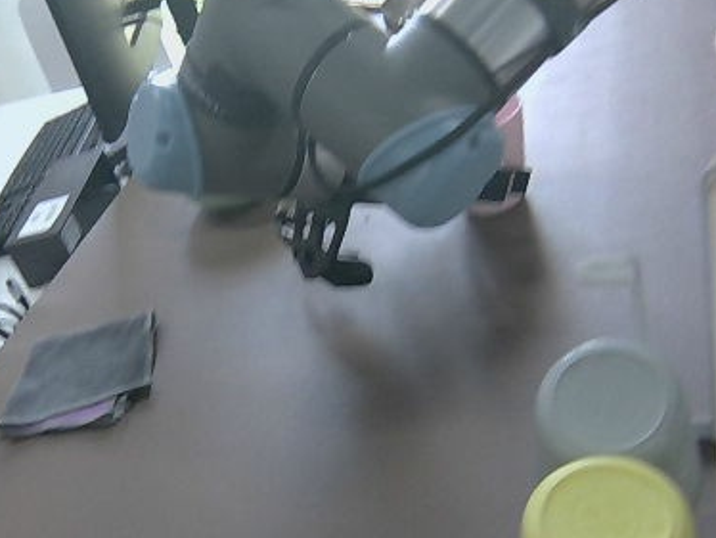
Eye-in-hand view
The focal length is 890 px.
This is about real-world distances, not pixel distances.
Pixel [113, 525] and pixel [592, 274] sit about 37.6 centimetres from each other.
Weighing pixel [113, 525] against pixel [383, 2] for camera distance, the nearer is pixel [113, 525].
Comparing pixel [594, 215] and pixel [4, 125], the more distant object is pixel [4, 125].
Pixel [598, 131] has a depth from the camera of 85.7 centimetres.
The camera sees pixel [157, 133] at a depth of 61.3 centimetres.
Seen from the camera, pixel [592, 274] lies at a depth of 42.2 centimetres.
